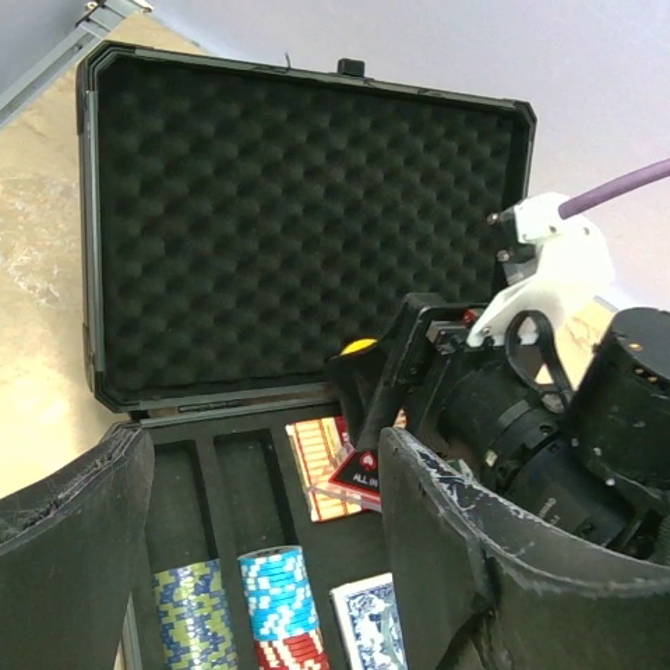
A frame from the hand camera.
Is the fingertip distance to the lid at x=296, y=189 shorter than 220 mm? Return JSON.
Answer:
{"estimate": false}
